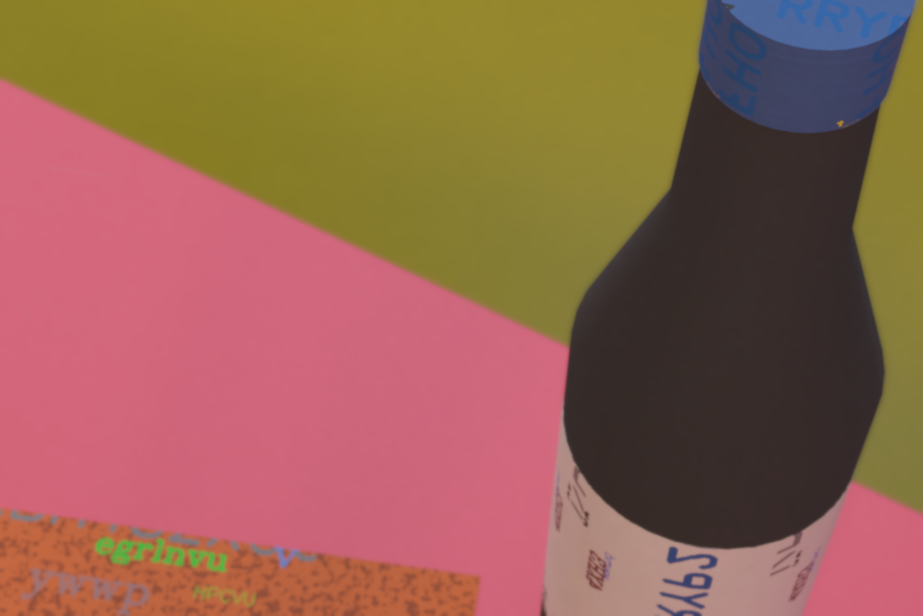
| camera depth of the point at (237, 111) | 142 cm |
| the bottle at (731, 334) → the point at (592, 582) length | 9 cm |
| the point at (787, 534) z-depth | 33 cm |
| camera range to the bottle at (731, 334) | 29 cm |
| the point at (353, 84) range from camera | 145 cm |
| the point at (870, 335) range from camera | 31 cm |
